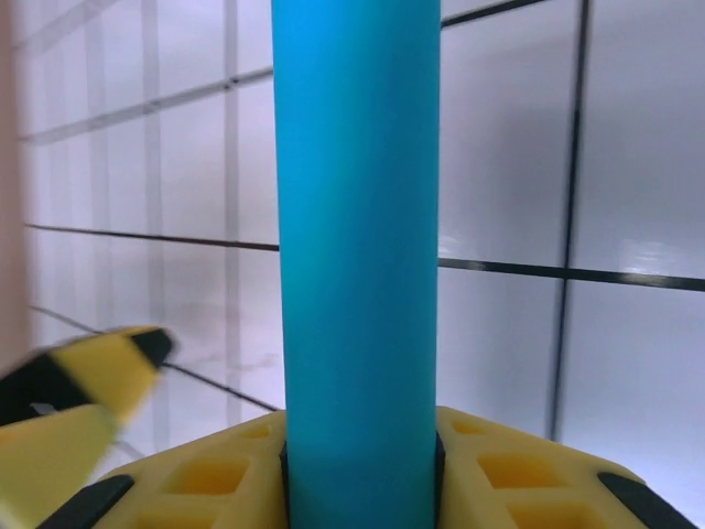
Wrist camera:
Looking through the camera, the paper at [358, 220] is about 64 mm away.
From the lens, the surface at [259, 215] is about 262 mm away.
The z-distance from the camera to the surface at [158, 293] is 347 mm.
